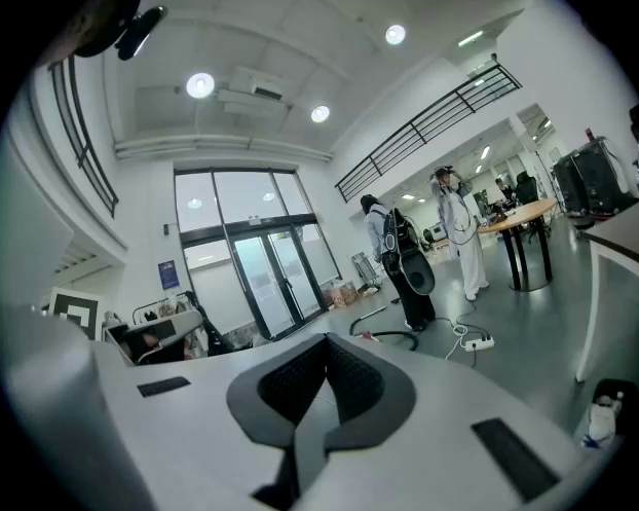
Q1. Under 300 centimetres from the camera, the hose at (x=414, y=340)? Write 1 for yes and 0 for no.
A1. 1

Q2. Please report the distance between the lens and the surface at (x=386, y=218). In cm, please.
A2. 146.8 centimetres

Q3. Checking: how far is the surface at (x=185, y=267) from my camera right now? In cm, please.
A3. 241.4 centimetres

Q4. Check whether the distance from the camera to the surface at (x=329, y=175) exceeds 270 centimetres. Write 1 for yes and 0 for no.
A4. 1

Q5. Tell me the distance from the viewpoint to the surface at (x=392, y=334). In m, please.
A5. 1.613 metres

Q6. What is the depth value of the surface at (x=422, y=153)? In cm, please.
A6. 315.2 centimetres

